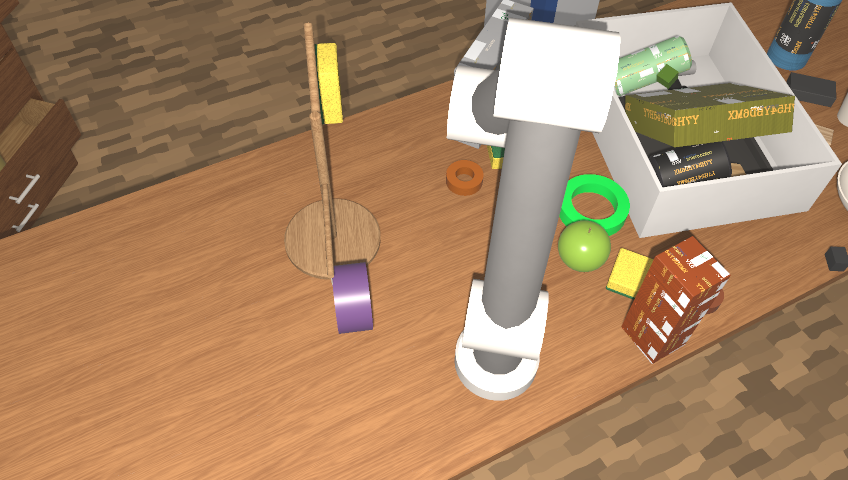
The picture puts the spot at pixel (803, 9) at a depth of 135 cm.
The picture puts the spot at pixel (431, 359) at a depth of 108 cm.
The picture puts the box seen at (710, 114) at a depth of 113 cm.
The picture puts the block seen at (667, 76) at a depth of 129 cm.
